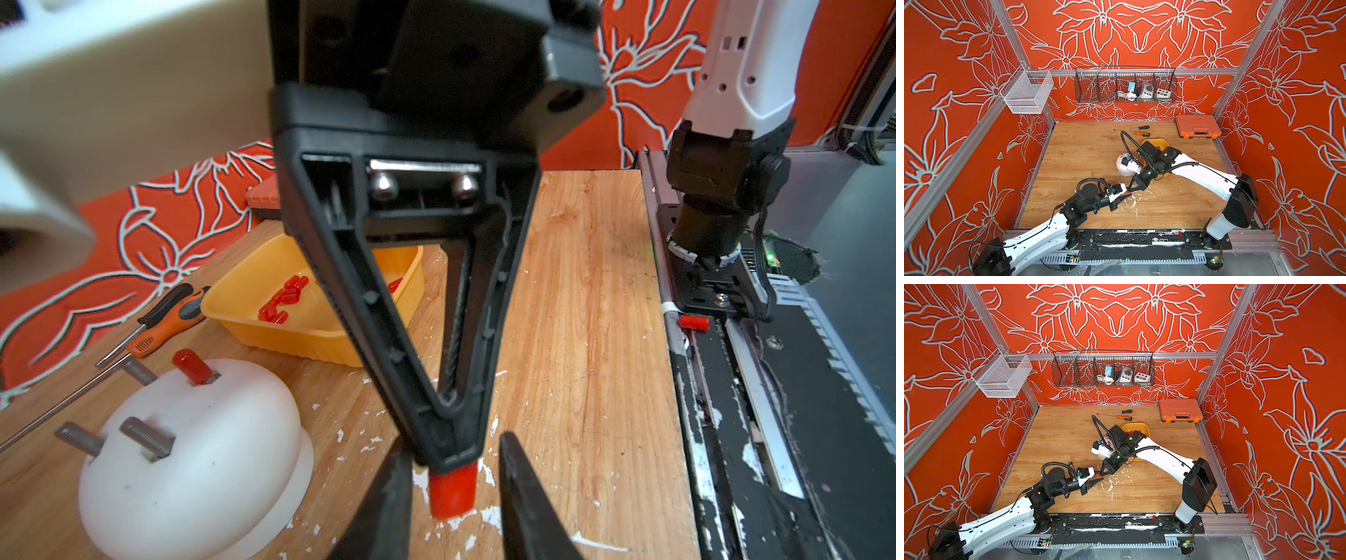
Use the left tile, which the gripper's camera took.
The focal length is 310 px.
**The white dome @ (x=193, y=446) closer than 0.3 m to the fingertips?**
Yes.

